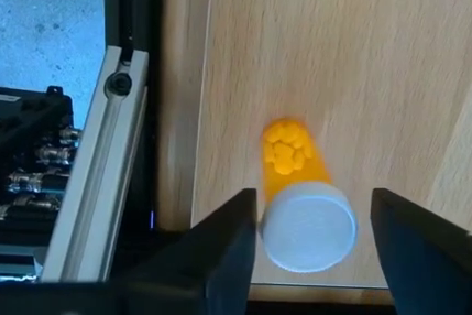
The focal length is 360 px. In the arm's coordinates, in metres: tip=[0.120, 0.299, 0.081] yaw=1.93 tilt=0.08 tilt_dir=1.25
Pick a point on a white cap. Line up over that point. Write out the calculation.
White cap: pixel (309, 228)
Where the gripper would land: (322, 202)
Offset right in the picture ≈ -0.005 m
Offset up in the picture ≈ -0.001 m
Picture right, in the arm's axes = (cos(yaw), sin(yaw)) = (cos(1.93), sin(1.93)) = (-0.352, 0.936)
Picture up, in the arm's axes = (-sin(yaw), cos(yaw)) = (-0.936, -0.352)
Move = offset right × picture right + offset up × picture up = -0.005 × (-0.352, 0.936) + (-0.001) × (-0.936, -0.352) = (0.003, -0.004) m
Goal = tip + move = (0.120, 0.299) + (0.003, -0.004) = (0.123, 0.295) m
Distance to move = √(0.003² + (-0.004)²) = 0.005 m
Lined up to begin with (within 0.02 m)? 0.005 < 0.02, so yes
